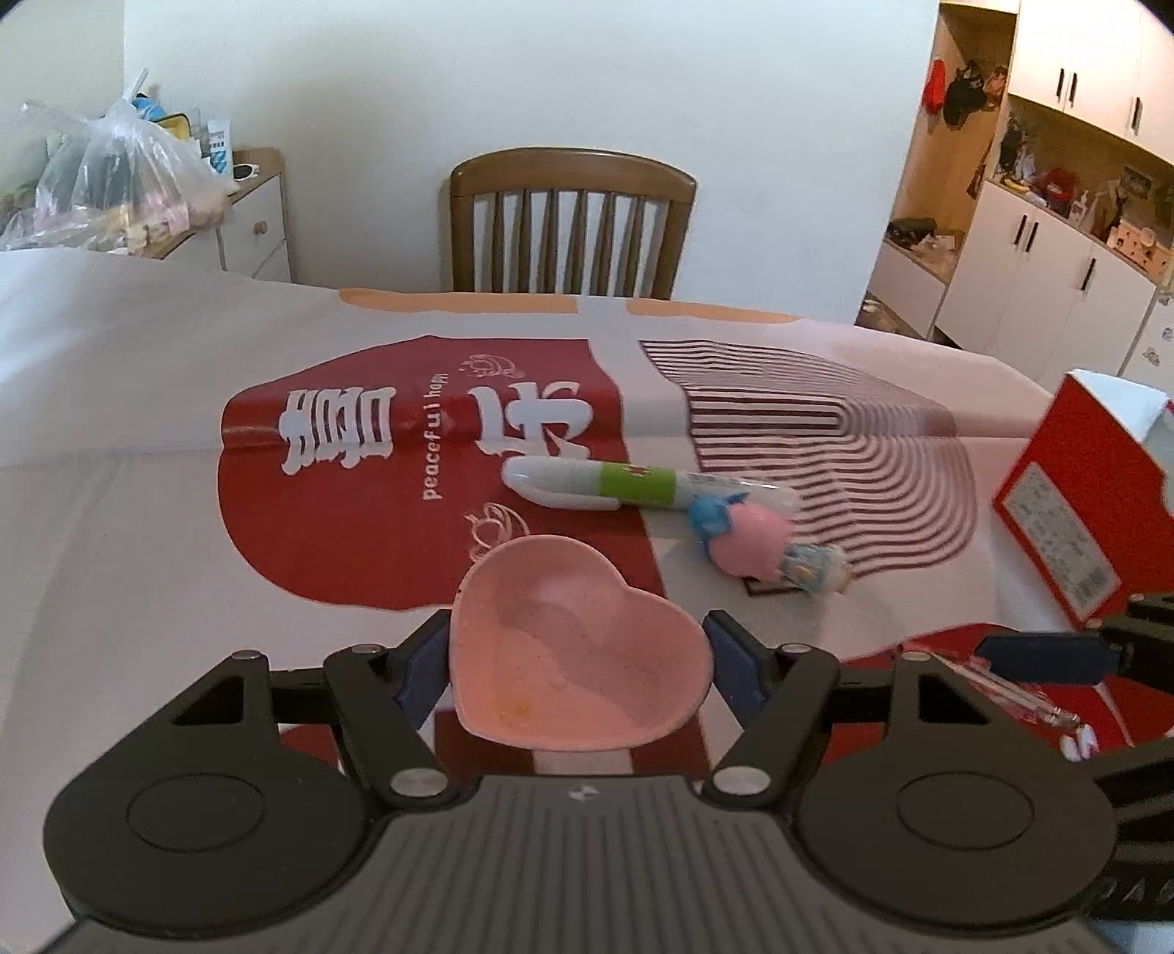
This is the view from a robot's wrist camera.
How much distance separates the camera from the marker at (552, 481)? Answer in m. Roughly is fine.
0.24
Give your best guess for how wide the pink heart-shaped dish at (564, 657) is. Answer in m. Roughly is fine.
0.06
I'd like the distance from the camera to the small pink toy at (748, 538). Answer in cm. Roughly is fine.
21
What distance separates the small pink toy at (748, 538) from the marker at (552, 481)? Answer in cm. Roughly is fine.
9
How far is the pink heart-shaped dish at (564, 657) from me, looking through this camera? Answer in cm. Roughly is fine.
13
